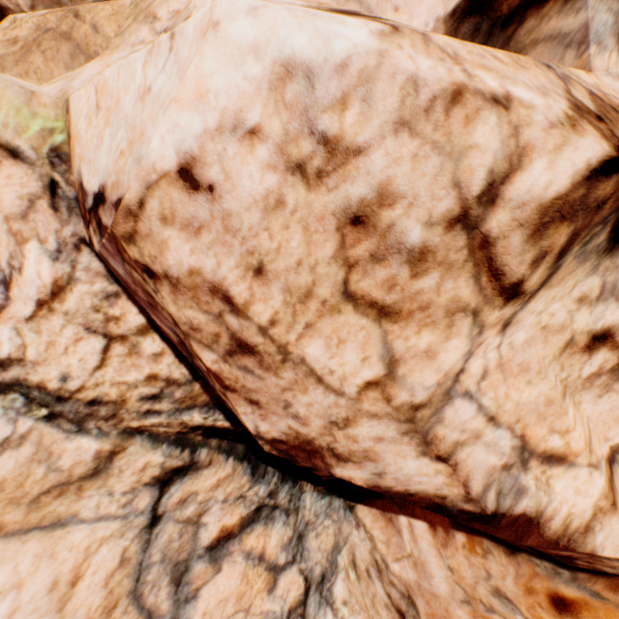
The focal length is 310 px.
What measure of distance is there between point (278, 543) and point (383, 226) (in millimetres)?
9632

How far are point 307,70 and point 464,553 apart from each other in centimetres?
1050

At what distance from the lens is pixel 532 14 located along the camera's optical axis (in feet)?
12.7

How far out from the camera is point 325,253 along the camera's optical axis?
11.2 feet

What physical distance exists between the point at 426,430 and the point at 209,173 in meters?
4.13

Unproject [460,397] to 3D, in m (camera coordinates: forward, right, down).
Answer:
(4.09, 2.00, 1.16)

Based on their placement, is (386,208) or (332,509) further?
(332,509)

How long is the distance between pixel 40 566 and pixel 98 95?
9.13 metres

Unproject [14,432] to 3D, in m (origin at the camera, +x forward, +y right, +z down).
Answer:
(5.91, -5.62, 2.35)

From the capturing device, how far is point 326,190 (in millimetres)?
3184

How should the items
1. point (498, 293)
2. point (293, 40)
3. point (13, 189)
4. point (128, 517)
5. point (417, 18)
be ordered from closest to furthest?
point (293, 40)
point (498, 293)
point (417, 18)
point (13, 189)
point (128, 517)

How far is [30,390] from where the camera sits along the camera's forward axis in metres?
6.01

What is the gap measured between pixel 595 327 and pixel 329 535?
9.57m

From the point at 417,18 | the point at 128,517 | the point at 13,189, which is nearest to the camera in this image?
the point at 417,18

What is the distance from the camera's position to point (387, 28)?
3.00 m

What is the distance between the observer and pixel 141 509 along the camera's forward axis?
7238 millimetres

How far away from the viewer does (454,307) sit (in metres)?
3.49

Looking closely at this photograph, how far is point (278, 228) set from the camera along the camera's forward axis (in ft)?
11.1

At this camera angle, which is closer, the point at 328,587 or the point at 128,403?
the point at 128,403

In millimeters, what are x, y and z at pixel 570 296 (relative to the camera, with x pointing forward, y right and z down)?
(3889, 3275, -164)

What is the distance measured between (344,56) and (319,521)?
11291 mm

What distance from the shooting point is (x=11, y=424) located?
590cm

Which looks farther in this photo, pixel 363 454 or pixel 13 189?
pixel 13 189
